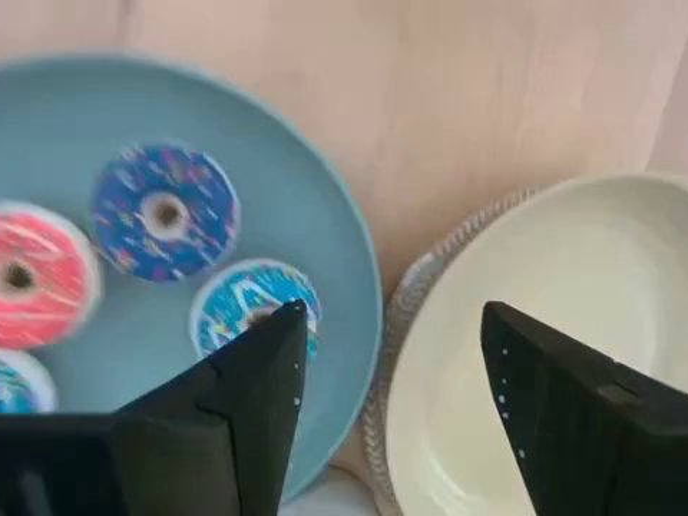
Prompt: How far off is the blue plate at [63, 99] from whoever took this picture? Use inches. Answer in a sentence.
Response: Along the camera's viewing axis, the blue plate at [63, 99] is 5.8 inches out.

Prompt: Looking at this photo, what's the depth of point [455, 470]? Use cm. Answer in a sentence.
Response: Relative to the camera, point [455, 470] sits at a depth of 21.3 centimetres.

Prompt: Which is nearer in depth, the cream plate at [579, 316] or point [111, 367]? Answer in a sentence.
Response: Between the cream plate at [579, 316] and point [111, 367], the one that comes first in depth is point [111, 367].

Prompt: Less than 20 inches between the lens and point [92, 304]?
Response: yes

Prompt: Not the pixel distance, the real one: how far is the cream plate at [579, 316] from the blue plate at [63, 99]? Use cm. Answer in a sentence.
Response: Measured in 3D, the distance from the cream plate at [579, 316] to the blue plate at [63, 99] is 23.3 centimetres.

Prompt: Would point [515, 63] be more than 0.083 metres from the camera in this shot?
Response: yes

